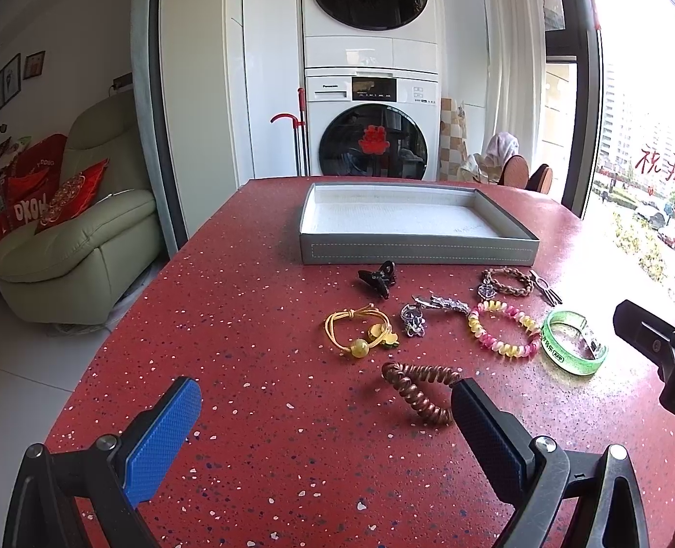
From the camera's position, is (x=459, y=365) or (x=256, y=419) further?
(x=459, y=365)

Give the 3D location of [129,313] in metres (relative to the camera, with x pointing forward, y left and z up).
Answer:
(0.256, 0.215, -0.038)

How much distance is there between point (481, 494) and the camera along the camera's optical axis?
118 millimetres

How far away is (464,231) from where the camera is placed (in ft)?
1.304

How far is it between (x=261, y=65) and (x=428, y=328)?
134.6cm

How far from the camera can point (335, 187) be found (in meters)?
0.487

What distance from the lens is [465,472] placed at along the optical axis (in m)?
0.132

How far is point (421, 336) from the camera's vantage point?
230 millimetres

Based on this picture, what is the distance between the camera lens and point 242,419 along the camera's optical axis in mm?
168

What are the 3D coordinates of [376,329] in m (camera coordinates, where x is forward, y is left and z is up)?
(0.229, -0.031, -0.043)

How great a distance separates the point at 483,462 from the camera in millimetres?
75

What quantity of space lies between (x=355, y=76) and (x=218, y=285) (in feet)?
3.920

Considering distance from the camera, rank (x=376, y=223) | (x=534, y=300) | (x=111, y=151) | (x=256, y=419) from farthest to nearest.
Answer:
(x=111, y=151), (x=376, y=223), (x=534, y=300), (x=256, y=419)

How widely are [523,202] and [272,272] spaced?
55.9 cm

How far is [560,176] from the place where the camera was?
1.292 metres

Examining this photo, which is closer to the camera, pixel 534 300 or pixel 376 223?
pixel 534 300

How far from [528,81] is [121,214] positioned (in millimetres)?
1674

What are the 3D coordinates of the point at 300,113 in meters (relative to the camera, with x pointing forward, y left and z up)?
(1.027, 0.136, 0.616)

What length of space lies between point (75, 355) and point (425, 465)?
1346 mm

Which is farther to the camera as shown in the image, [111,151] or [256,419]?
[111,151]

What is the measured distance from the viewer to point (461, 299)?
272 millimetres

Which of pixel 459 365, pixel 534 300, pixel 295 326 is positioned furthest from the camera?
pixel 534 300

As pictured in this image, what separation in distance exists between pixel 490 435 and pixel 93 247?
1.062 meters
